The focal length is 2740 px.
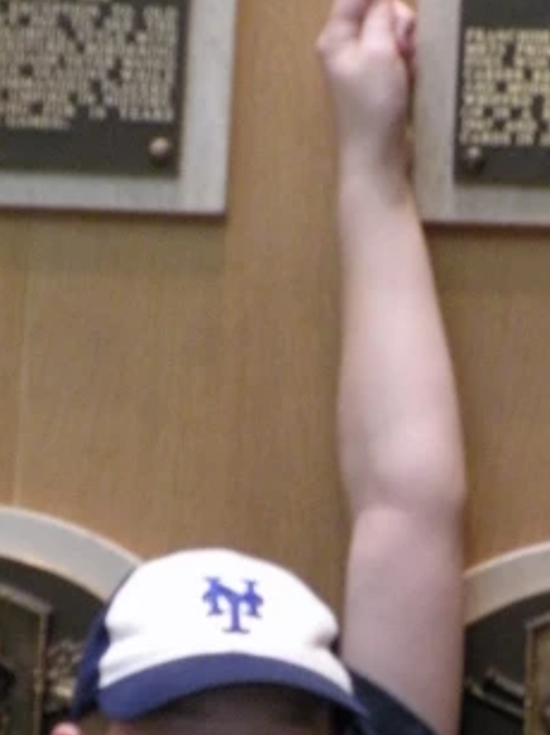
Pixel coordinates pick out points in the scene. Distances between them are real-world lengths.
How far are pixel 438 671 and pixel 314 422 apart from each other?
0.33 metres

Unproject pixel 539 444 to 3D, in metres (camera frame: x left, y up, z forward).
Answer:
(-0.27, -0.08, 2.82)

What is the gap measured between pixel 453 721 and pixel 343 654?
129mm

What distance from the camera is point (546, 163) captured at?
2.81 m

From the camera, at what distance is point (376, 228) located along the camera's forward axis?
279cm

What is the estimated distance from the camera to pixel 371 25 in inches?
111

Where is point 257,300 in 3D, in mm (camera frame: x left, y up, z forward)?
(19, 70, 2890)

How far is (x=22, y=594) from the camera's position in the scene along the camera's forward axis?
2841mm

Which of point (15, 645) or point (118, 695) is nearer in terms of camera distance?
point (118, 695)

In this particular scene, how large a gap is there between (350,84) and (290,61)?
0.39 ft

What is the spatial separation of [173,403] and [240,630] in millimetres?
561

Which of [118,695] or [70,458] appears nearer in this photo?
[118,695]

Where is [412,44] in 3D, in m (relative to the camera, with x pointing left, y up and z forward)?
(-0.14, 0.33, 2.84)

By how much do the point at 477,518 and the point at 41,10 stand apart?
70cm

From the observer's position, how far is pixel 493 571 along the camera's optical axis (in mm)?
2777

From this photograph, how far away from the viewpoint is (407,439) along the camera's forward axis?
2727 mm

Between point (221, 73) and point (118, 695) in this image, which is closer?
point (118, 695)

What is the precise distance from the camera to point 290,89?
9.51 ft

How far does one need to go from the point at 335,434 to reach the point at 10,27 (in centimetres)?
55

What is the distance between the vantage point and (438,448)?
8.95 feet

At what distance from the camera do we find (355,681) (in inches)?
104
